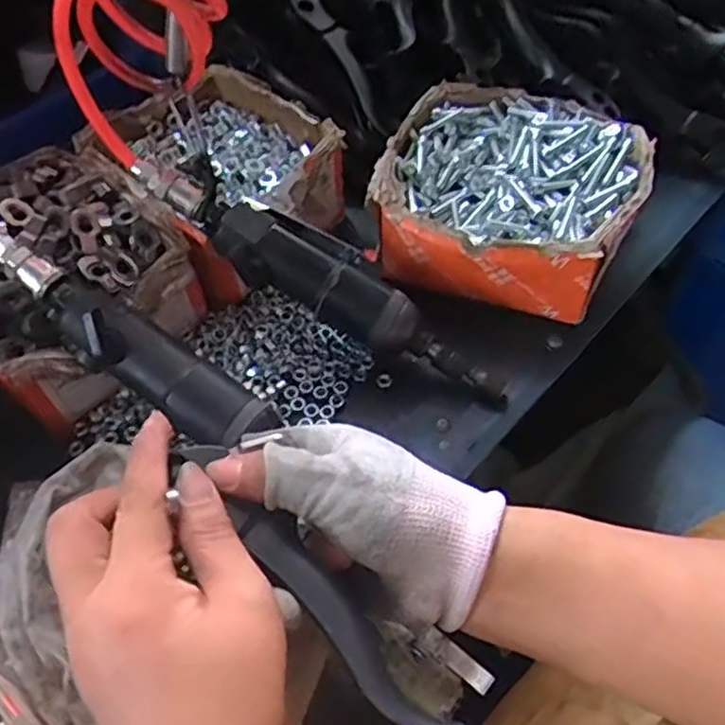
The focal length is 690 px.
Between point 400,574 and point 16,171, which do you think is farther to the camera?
point 16,171

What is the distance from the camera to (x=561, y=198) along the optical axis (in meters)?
0.464

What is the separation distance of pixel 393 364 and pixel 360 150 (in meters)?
0.182

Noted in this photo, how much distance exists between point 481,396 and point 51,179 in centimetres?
32.3

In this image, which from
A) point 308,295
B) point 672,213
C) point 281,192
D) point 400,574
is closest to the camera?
point 400,574

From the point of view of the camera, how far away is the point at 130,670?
0.805ft

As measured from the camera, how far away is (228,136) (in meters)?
0.549

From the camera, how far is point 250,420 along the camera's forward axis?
384 millimetres

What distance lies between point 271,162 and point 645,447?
39.3cm

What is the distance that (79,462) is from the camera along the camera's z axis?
34.7cm

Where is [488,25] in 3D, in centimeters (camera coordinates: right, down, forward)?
(10.0, -26.6, 54.7)

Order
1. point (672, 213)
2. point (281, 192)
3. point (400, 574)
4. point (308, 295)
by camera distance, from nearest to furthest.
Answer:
point (400, 574) < point (308, 295) < point (281, 192) < point (672, 213)

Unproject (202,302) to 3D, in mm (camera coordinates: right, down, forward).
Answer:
(-109, -41, 474)

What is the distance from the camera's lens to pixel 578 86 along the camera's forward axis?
513 millimetres

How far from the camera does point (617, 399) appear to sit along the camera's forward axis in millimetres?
718

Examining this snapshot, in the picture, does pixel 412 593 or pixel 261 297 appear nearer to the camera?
pixel 412 593

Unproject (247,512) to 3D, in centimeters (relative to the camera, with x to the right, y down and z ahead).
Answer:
(-4.9, 6.4, 29.6)

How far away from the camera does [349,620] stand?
0.941 ft

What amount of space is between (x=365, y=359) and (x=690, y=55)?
0.370m

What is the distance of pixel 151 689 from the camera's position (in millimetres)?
243

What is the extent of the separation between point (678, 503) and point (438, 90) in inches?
14.80

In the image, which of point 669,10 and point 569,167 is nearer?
point 569,167

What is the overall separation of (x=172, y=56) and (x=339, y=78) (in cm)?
15.1
